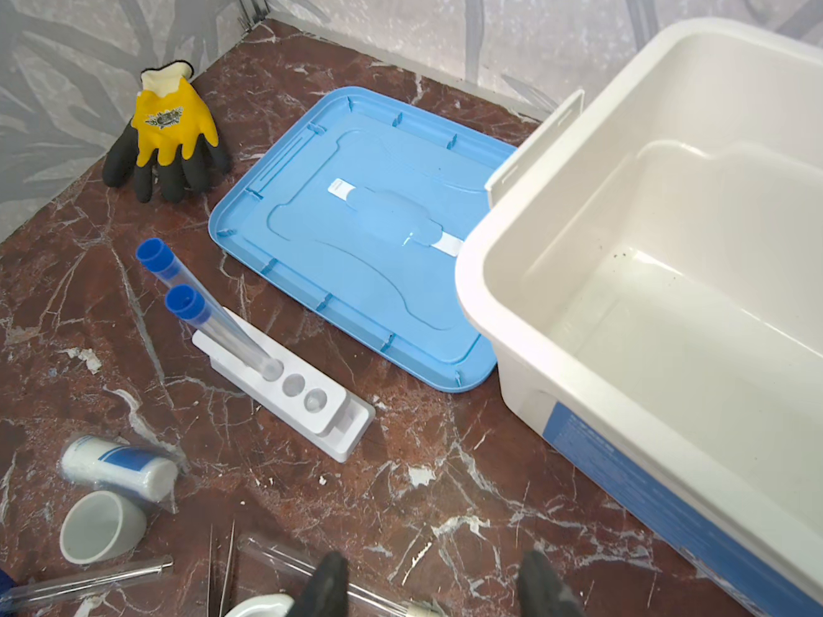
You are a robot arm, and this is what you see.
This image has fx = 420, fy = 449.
If this photo were rotated a quarter turn clockwise, would the long tube at pixel column 77, row 586 end up above or below the blue lid at pixel column 346, row 216? Above
Loading items starting from the right side of the image, is the blue lid at pixel column 346, row 216 loaded after or before the cup at pixel column 102, row 532? Before
